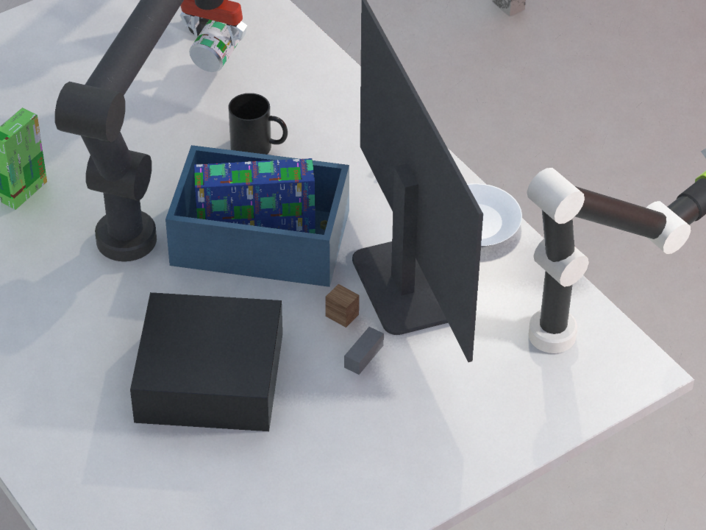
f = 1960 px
The range from the camera to the box near (20, 158) is three hundred sixty-four centimetres.
The range from the camera to the block near (342, 305) is three hundred forty-six centimetres.
The range from the camera to the surface at (657, 149) is five hundred six centimetres.
The range from the camera to the surface at (204, 343) is three hundred thirty-five centimetres.
The range from the camera to the surface at (353, 138) is three hundred eighty-four centimetres.
The range from the camera to the can near (212, 47) is three hundred eighty-four centimetres.
The distance separating the block near (342, 305) and the box near (20, 158) is roughly sixty-eight centimetres.
Looking through the camera, the surface at (453, 327) is about three hundred thirty-five centimetres away.
